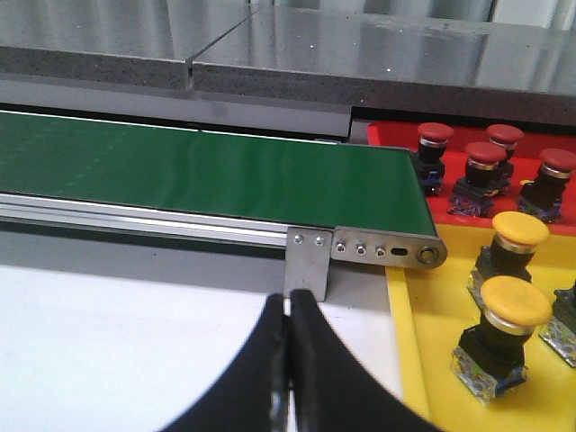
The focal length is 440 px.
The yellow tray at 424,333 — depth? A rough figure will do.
13 in
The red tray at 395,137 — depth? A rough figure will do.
24 in
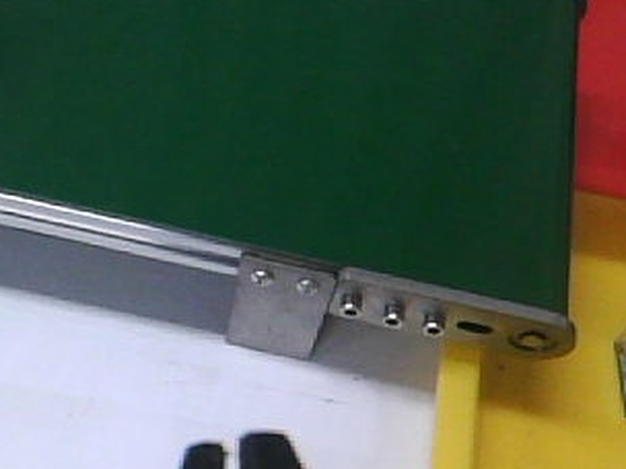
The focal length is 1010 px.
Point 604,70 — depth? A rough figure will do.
19 in
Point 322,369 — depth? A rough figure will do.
16 in
